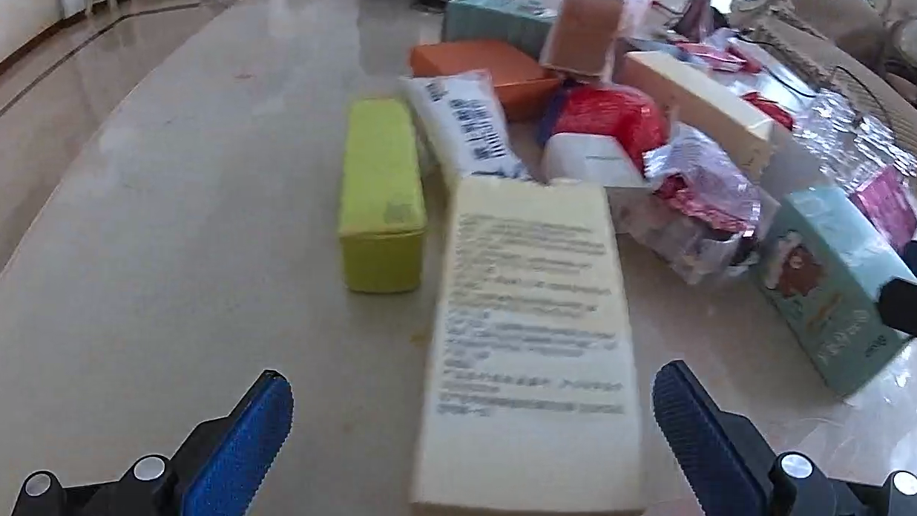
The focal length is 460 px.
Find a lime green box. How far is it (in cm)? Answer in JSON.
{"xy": [383, 192], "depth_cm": 15.6}
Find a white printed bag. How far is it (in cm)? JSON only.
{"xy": [468, 125], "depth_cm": 19.4}
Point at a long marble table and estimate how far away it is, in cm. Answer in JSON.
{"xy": [160, 244], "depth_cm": 16.5}
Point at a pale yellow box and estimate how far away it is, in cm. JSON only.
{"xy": [531, 333], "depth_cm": 9.9}
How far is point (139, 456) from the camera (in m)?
0.10
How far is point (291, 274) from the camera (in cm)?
16.4
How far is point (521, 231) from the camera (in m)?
0.12
